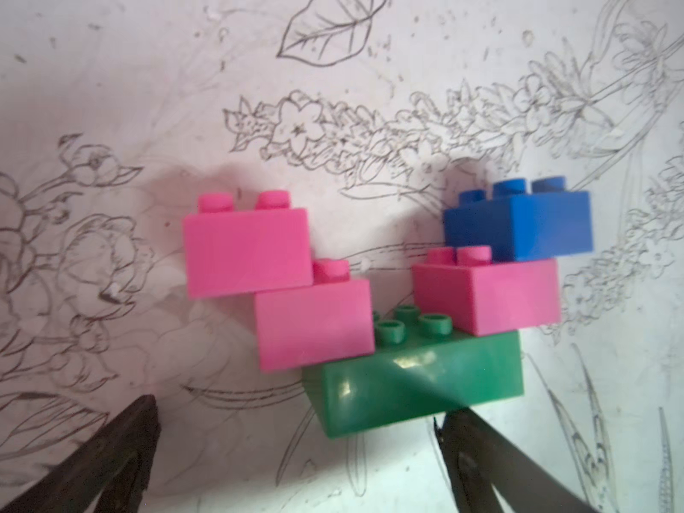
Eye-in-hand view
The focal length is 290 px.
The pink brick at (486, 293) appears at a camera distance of 94 millimeters.
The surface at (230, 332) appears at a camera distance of 96 millimeters.
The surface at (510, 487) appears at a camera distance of 73 millimeters.
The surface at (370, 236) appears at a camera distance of 113 millimeters.
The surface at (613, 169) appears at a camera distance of 154 millimeters.
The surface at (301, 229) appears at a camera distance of 77 millimeters.
